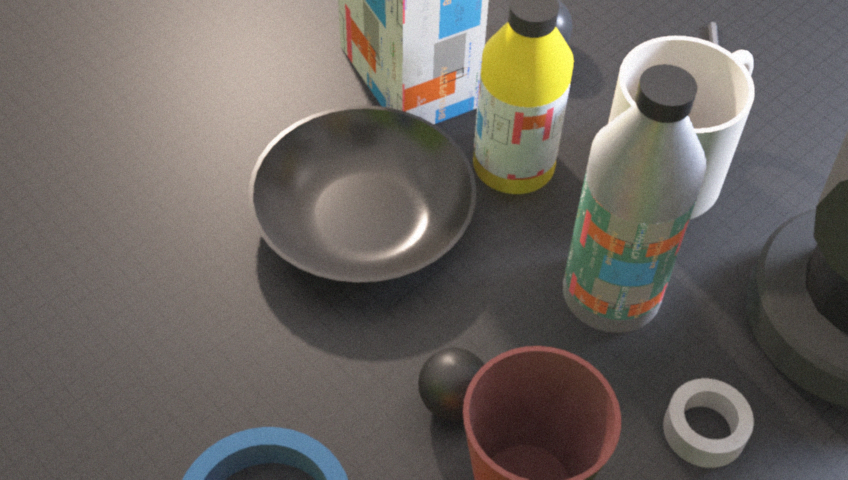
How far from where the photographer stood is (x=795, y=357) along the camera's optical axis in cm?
68.0

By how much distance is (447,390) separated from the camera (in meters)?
0.648

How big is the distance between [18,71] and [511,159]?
1.246 ft

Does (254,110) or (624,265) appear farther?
(254,110)

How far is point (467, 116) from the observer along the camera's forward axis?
0.827 m

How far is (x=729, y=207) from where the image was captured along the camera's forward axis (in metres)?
0.780

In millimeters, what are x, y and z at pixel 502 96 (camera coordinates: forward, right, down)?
(713, 50, -91)

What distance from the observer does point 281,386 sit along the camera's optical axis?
0.689 meters

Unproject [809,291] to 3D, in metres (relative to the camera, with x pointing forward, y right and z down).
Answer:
(0.695, 0.237, 0.032)

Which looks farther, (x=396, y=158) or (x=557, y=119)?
(x=396, y=158)

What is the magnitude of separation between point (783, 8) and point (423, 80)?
323 mm

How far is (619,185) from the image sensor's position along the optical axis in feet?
2.012

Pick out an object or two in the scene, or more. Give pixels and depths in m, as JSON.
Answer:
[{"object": "bowl", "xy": [362, 193], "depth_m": 0.776}]

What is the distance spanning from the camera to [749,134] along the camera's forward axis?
0.822 metres

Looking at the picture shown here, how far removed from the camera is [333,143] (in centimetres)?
79.1

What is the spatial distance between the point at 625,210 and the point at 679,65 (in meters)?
0.187

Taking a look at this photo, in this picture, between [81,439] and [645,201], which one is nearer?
[645,201]

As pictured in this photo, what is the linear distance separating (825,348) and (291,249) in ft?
1.101
